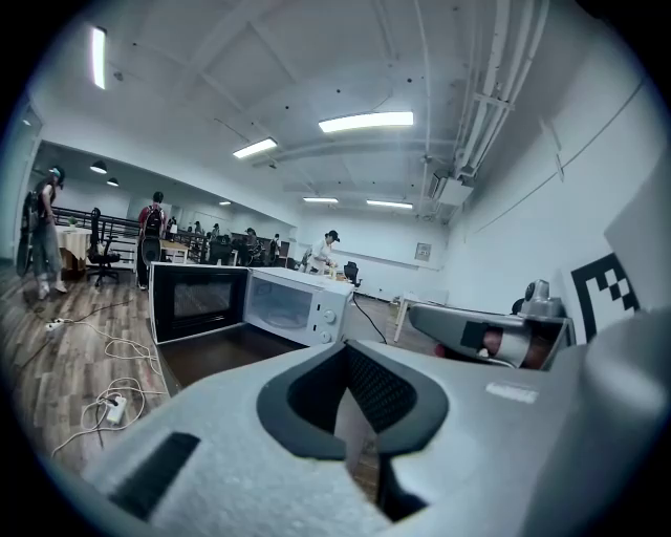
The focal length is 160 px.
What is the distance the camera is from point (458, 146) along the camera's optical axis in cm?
176.8

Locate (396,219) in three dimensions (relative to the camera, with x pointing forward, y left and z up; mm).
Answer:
(5411, -2091, 1698)

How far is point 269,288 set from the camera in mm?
828

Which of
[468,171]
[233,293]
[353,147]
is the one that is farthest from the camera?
[353,147]

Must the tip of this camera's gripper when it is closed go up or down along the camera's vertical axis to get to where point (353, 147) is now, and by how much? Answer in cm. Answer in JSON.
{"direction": "up", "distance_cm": 275.3}

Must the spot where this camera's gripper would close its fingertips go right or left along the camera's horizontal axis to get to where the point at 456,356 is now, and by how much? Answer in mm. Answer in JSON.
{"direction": "right", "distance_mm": 109}

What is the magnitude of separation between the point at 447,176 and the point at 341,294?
335.6 centimetres

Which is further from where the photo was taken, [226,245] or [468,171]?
[226,245]

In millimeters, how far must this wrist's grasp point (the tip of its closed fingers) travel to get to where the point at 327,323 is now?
457

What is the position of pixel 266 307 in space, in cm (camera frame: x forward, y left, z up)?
(75.8, 37.0, -21.2)

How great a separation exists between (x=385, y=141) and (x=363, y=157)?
2.660 ft

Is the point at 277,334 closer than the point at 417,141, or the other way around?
the point at 277,334

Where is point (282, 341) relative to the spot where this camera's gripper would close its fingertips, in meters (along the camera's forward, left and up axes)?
(0.476, 0.236, -0.250)

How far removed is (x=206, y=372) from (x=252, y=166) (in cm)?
588.1

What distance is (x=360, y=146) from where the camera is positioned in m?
3.009

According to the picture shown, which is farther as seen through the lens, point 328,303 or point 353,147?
point 353,147

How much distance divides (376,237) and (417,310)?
18.639ft

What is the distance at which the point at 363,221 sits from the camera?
5.738 metres

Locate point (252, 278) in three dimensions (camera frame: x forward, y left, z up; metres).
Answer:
(0.629, 0.372, -0.051)

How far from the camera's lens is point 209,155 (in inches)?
117.97

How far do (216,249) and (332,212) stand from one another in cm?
429.6

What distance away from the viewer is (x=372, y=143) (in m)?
2.801

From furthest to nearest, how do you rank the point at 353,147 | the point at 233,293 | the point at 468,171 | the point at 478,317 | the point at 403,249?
the point at 403,249 > the point at 353,147 > the point at 468,171 > the point at 233,293 > the point at 478,317

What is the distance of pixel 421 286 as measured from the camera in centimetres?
506.5

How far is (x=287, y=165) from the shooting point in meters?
4.229

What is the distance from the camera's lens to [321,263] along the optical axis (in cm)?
298.5

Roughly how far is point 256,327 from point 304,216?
6.115 m
